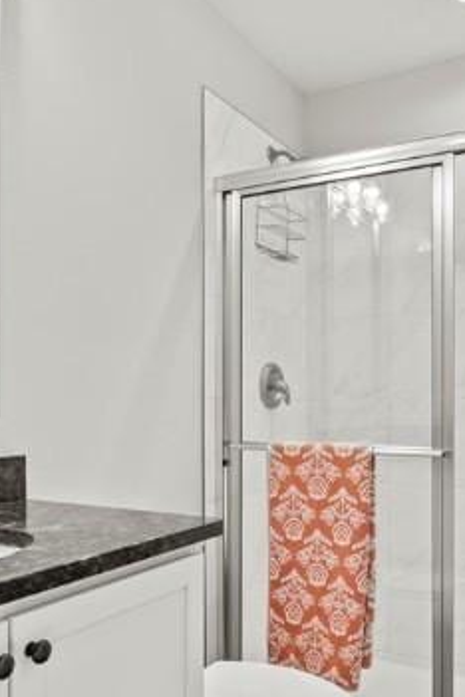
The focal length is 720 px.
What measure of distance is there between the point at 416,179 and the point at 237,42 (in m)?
0.91

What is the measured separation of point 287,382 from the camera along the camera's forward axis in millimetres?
2442

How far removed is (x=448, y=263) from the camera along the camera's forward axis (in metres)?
2.09

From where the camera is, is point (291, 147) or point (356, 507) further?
point (291, 147)

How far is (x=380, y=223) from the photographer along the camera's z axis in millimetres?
2360

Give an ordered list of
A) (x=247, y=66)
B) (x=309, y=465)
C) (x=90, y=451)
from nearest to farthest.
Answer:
(x=90, y=451) → (x=309, y=465) → (x=247, y=66)

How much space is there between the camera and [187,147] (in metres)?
2.29

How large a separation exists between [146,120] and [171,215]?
272 millimetres

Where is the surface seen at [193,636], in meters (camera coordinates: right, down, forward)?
(-0.07, 0.50, 1.22)

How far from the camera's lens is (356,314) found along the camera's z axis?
247cm

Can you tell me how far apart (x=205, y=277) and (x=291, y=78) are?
1153 millimetres

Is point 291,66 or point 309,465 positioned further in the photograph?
point 291,66

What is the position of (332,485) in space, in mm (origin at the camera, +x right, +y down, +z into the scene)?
(302, 412, 2105)

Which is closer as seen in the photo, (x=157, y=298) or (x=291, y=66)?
(x=157, y=298)

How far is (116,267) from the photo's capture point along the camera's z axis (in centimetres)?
194

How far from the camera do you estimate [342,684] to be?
1998 millimetres

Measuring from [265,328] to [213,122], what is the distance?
0.70m

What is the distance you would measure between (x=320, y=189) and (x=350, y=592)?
50.1 inches

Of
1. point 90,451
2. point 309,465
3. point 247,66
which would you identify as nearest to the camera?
point 90,451

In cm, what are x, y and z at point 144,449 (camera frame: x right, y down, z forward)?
(-24, 29, 200)

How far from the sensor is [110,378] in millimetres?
1892

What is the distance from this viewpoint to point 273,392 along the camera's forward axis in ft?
7.97

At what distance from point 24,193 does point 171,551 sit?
3.04 feet
